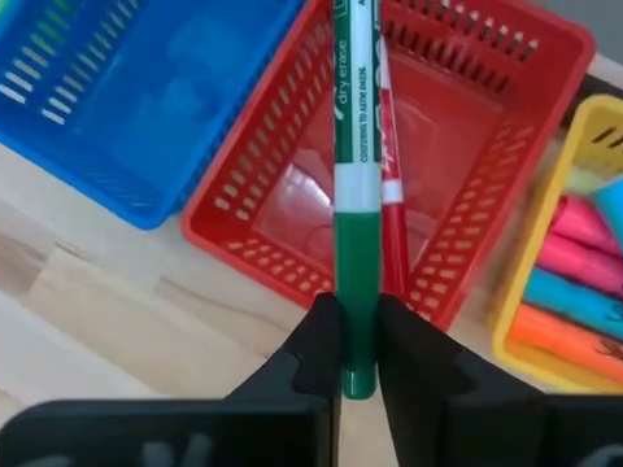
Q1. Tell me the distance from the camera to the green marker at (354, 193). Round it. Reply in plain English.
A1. The green marker at (354, 193) sits about 10 centimeters away.

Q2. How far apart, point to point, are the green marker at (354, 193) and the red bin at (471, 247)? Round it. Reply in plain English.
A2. About 9 centimeters apart.

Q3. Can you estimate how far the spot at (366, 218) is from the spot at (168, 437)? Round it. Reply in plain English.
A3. roughly 7 centimeters

